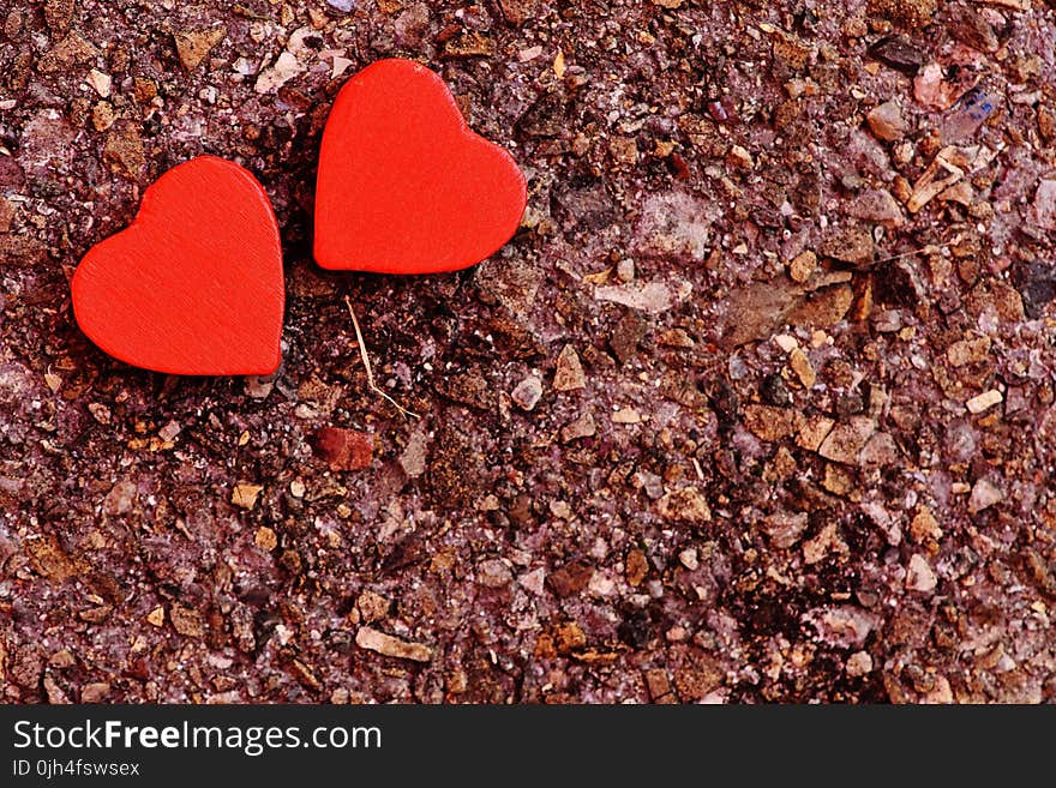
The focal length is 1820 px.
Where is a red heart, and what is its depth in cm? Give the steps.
Position in the image: (190, 276)
Edges: (130, 362), (255, 178)
Apparent span = √((255 − 130)² + (362 − 178)²) = 222 px
True span ≈ 1.7 cm
Depth = focal length × true span / apparent span = 1820 × 1.7 / 222 = 13.9 cm
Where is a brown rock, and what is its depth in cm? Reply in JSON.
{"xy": [755, 312], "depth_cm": 14.6}
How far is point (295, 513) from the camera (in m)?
0.142
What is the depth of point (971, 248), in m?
0.149
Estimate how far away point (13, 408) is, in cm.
13.9
